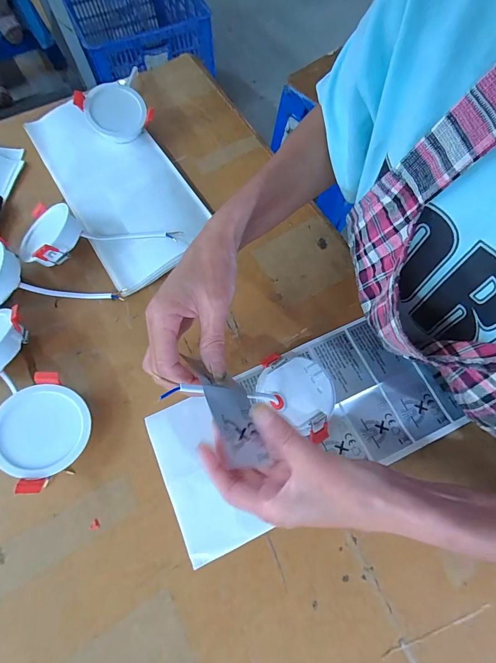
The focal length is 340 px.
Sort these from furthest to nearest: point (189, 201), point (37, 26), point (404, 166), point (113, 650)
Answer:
point (37, 26), point (189, 201), point (113, 650), point (404, 166)

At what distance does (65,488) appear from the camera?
0.31 meters

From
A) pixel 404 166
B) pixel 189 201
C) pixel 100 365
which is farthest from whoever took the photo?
pixel 189 201

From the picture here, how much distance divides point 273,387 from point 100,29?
2.22 m

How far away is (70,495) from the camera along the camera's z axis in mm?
305

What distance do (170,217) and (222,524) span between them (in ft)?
1.02

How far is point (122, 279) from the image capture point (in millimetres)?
369

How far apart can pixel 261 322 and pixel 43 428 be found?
8.46 inches

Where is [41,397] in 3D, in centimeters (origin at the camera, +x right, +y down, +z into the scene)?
(-17.4, 5.4, 29.8)

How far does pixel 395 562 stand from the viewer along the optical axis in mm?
284

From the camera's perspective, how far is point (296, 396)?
300mm

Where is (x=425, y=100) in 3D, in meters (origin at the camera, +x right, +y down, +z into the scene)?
(0.093, -0.120, 0.170)

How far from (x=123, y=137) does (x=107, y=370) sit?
0.30 m

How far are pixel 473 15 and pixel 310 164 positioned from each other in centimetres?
18.2

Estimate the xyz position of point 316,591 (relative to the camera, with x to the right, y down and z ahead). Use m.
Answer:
(0.054, 0.200, 0.277)

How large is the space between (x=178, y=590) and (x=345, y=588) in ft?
0.42

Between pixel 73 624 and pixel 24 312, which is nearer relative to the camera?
pixel 73 624

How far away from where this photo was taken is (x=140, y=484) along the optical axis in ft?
1.01

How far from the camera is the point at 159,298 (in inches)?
9.73

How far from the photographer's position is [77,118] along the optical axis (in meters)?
0.44

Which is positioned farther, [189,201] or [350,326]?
[189,201]

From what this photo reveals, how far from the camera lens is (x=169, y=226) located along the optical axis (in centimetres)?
38.1

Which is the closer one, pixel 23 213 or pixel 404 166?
pixel 404 166
